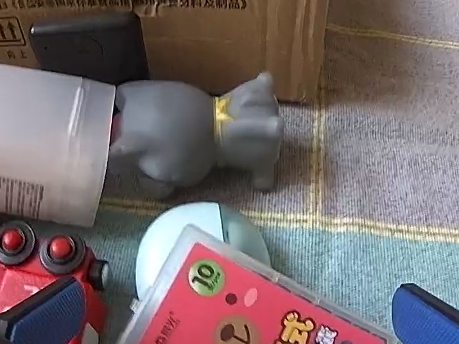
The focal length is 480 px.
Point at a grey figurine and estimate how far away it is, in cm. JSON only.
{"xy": [176, 131], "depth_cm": 19.0}
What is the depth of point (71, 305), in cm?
11.5
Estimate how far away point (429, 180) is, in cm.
22.5
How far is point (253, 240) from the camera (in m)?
0.184
